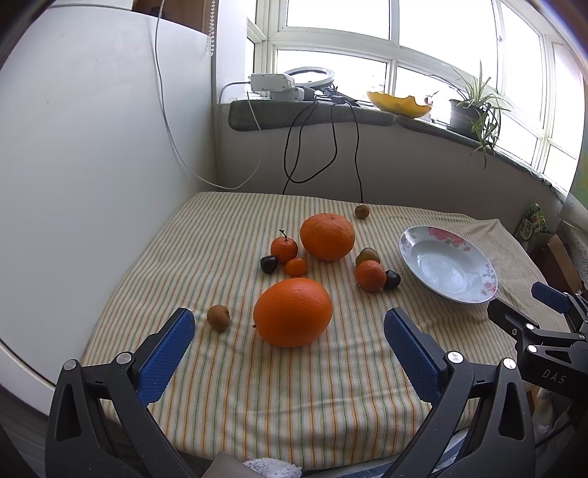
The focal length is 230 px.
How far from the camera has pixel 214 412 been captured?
5.69 inches

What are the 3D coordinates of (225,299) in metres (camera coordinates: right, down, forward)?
(-0.073, 0.063, 0.247)

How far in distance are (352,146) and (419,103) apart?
225 millimetres

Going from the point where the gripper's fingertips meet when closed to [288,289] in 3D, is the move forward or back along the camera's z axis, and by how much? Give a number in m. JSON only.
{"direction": "forward", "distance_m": 0.062}

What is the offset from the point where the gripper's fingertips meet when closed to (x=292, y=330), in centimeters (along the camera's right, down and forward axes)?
(0.3, 3.7, 5.0)

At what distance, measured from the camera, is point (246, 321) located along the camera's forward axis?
0.227 m

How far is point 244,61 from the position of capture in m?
0.582

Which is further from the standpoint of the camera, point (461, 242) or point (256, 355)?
point (461, 242)

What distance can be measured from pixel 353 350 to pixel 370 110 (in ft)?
1.720

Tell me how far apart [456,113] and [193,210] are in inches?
31.42

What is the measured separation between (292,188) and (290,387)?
1.626ft

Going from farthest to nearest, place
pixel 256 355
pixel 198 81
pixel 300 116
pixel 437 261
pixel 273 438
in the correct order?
1. pixel 300 116
2. pixel 198 81
3. pixel 437 261
4. pixel 256 355
5. pixel 273 438

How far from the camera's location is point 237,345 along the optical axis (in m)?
0.200

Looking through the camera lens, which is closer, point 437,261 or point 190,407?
point 190,407

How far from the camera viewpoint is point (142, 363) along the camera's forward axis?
0.197ft

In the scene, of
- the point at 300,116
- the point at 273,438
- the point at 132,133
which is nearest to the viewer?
the point at 273,438

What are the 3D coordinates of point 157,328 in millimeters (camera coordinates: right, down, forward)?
(-144, 92, 206)

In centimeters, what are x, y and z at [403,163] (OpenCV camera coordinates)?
(30.5, -21.7, 52.2)

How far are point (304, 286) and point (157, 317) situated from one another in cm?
17.2

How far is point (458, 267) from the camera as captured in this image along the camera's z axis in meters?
0.291

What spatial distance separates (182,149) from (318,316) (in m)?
0.401

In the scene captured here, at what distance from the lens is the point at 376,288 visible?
250 millimetres

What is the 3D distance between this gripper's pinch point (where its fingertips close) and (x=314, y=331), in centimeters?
7.3

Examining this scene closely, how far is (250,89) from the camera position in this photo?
522 millimetres

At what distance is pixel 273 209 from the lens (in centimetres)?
41.1

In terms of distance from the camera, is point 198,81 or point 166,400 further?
point 198,81

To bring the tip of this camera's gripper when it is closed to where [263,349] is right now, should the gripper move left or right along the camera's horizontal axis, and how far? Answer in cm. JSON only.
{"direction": "left", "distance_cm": 2.4}
